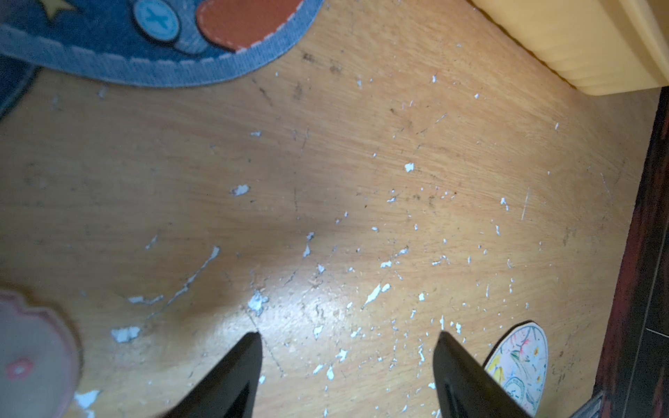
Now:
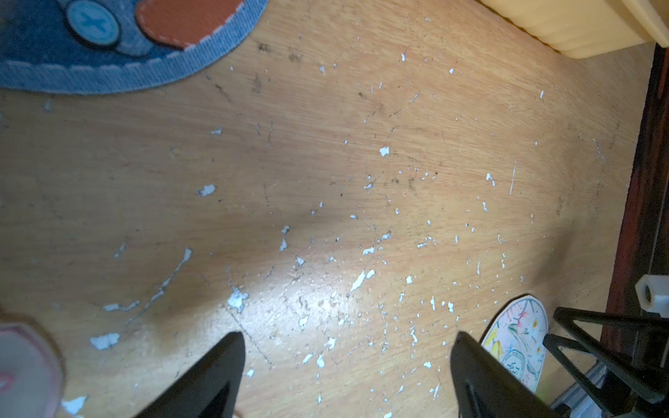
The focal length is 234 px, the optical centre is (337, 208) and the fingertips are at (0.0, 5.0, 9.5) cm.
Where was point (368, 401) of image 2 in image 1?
out of view
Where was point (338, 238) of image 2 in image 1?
[358, 249]
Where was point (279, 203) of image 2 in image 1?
[306, 209]
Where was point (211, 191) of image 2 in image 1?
[244, 191]
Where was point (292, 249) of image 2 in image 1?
[314, 256]
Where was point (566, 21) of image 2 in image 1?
[585, 60]
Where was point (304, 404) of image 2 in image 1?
[310, 416]
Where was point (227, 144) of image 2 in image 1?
[264, 146]
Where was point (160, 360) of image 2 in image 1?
[176, 358]
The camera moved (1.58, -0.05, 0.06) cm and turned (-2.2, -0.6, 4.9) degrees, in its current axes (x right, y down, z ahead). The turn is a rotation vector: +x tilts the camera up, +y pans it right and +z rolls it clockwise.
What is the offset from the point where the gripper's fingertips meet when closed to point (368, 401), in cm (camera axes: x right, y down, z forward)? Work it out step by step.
Match in image 1: out of view, so can't triangulate
Estimated depth ~ 17.4 cm
Right of the camera ~ 2.3 cm
Down from the camera ~ 13.4 cm
From the fingertips = (right, down, depth) - fingertips = (2.3, 13.4, 17.4) - (0.0, 5.0, 9.5) = (2.3, 8.4, 7.9) cm
Between the fingers? no
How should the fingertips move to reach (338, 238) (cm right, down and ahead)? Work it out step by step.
Match in image 1: (358, 249)
Lens distortion: small
With the camera's turn undone = (358, 249) rotated by (2.2, 0.6, -4.9) degrees = (363, 238)
Disparity in x = 363 - 338 = 25 px
Pixels from centre = 363 - 337 = 26 px
Depth = (focal length * move right - pixels from centre * move ahead) / disparity = (234 * 1.58 - 26 * 0.06) / 25 = (369.72 - 1.56) / 25 = 368.16 / 25 = 14.7 cm
Right of the camera ~ 0.0 cm
Down from the camera ~ 1.7 cm
From the fingertips = (right, down, depth) - fingertips = (0.0, 1.7, 14.7) - (0.0, 5.0, 9.5) = (0.0, -3.3, 5.2) cm
Between the fingers? no
